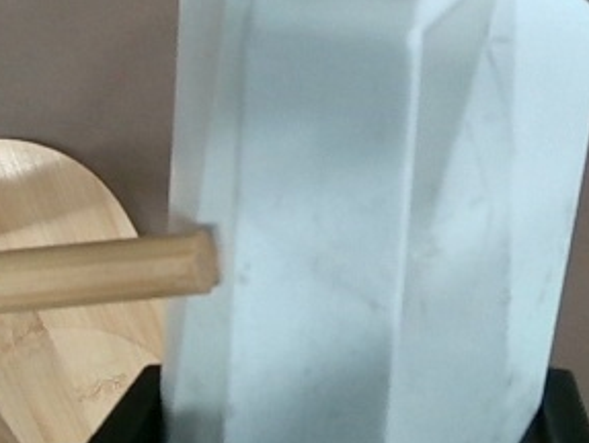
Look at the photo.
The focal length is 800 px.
Which is the far one, the surface at [399, 27] or the surface at [48, 396]? Answer in a sentence. Of the surface at [399, 27] and the surface at [48, 396], the more distant from the viewpoint is the surface at [48, 396].
Which is the far one, the surface at [341, 171] or the surface at [573, 398]? Answer in a sentence. Of the surface at [341, 171] and the surface at [573, 398], the more distant from the viewpoint is the surface at [573, 398].
Which is the far one, the surface at [146, 181] or the surface at [306, 372]? Answer in a sentence. Of the surface at [146, 181] and the surface at [306, 372], the more distant from the viewpoint is the surface at [146, 181].
Is the surface at [222, 251] less than 5 cm away from where the picture was taken? (Y/N) N
Give me the direct distance from the surface at [146, 181] to the surface at [399, 27]. Answer in a sentence. Between the surface at [146, 181] and the surface at [399, 27], the distance is 31.8 cm.
